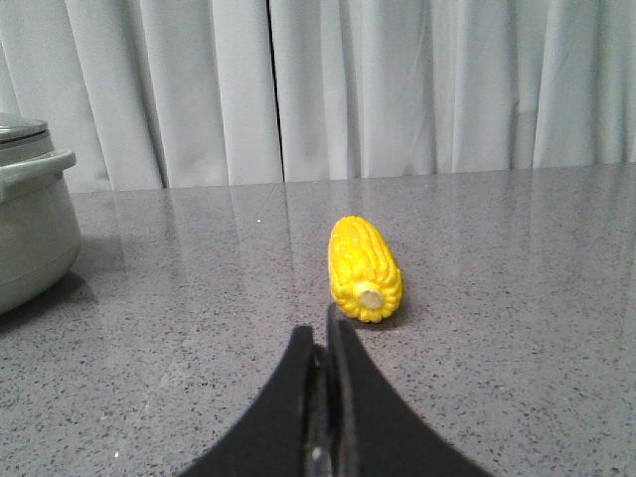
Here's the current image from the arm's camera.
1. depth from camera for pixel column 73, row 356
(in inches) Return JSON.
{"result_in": 13.2}
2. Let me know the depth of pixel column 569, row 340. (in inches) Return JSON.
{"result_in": 12.3}
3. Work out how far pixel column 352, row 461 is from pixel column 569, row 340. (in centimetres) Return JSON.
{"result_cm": 29.5}
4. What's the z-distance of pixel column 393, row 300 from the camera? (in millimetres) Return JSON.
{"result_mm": 331}
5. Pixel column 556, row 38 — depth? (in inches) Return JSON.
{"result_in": 27.1}
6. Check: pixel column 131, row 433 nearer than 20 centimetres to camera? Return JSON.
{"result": false}
